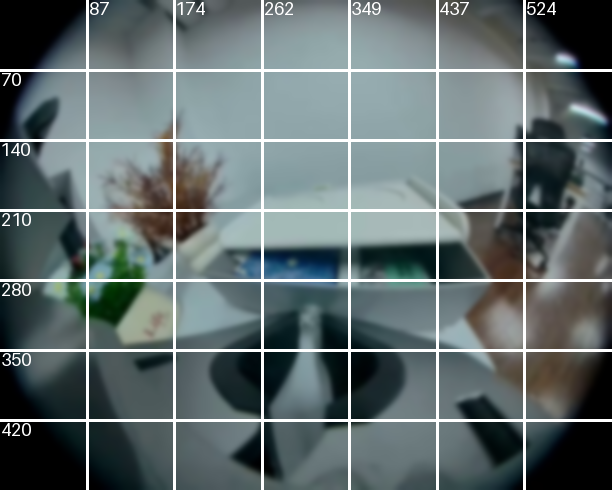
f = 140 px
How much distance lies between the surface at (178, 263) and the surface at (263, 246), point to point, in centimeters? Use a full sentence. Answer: The straight-line distance between the surface at (178, 263) and the surface at (263, 246) is 32 centimeters.
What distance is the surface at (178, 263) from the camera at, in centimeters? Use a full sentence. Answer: Along the camera's viewing axis, the surface at (178, 263) is 29 centimeters out.
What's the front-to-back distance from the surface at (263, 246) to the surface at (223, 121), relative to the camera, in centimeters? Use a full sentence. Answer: Compared with the surface at (263, 246), the surface at (223, 121) is farther from the lens by 59 centimeters.
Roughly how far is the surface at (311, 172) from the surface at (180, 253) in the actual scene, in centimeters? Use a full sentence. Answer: The real-world distance between the surface at (311, 172) and the surface at (180, 253) is approximately 96 centimeters.
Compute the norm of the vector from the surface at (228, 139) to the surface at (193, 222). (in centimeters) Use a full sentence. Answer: Going straight from the surface at (228, 139) to the surface at (193, 222) covers 97 centimeters.
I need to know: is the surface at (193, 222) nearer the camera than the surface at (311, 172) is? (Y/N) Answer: Y
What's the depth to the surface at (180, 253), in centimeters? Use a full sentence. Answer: Along the camera's viewing axis, the surface at (180, 253) is 21 centimeters out.
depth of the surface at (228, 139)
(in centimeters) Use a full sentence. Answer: The distance from the camera to the surface at (228, 139) comes out to 81 centimeters.
